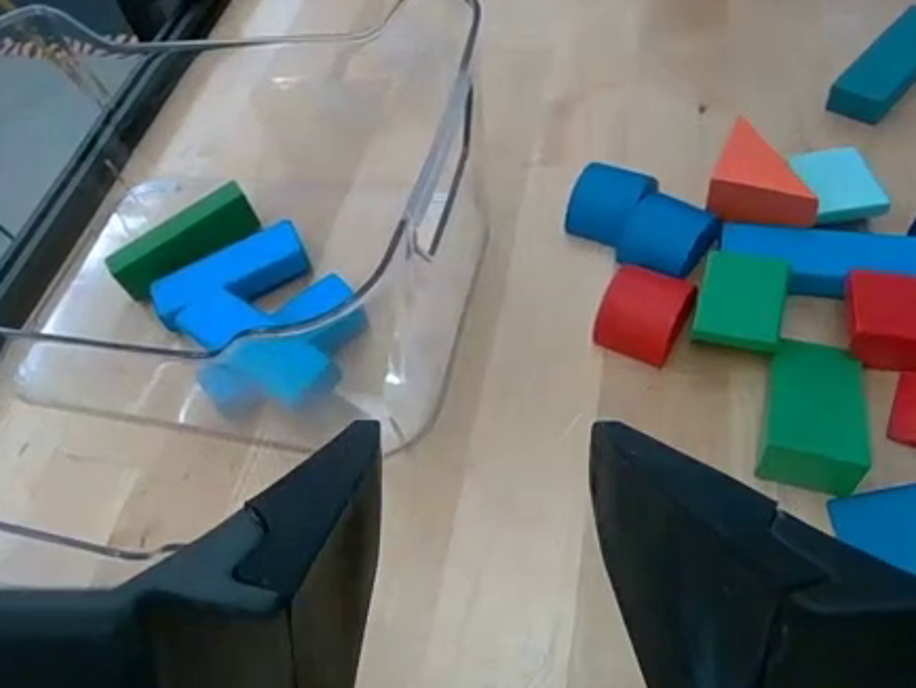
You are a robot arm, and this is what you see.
Question: Must the jaws be moved left so they line up with the long green block at pixel [813, 446]?
Answer: No.

Question: With respect to the gripper, is the short blue block at pixel [668, 235] located on the left or on the right?
Answer: Right.

Question: Give the depth of the long green block at pixel [813, 446] relative to the camera.
Answer: Roughly 0.216 m.

Question: How far ahead of your fingertips is the short blue block at pixel [668, 235], counting only the way the gripper faces?
Answer: Roughly 0.179 m.

